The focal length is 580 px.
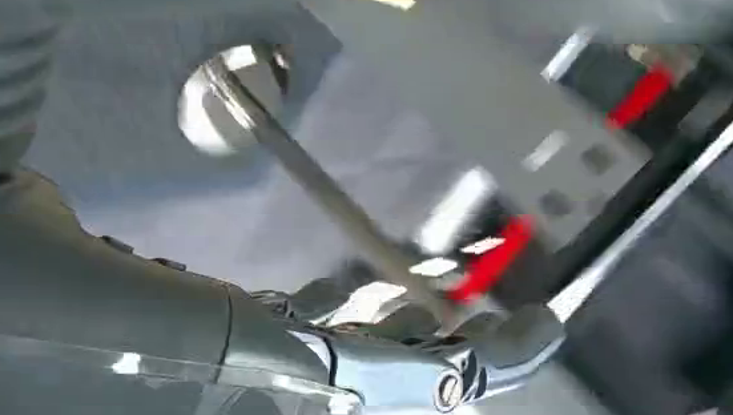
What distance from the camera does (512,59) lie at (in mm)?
1016

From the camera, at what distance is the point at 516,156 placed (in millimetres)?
994

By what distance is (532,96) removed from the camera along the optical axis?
3.239ft

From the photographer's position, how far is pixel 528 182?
977 mm

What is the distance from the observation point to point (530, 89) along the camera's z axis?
991 mm

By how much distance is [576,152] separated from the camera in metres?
0.934
